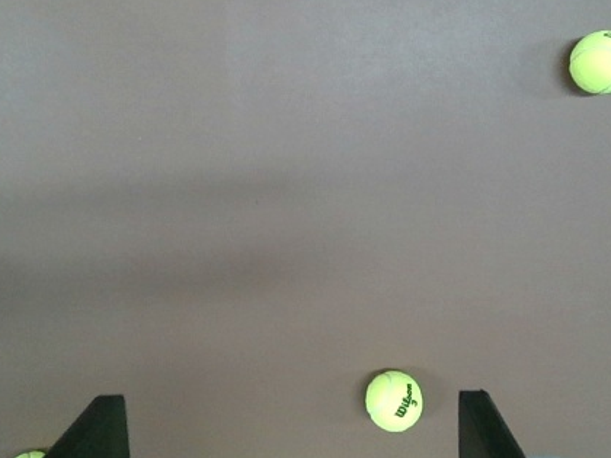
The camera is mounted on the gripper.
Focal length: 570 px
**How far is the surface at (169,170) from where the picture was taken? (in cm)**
66 cm

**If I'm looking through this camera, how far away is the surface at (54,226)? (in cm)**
68 cm

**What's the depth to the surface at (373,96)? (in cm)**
63 cm

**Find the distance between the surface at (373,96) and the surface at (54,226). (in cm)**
40 cm

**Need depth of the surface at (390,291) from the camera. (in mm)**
684 mm

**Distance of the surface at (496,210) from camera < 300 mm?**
no

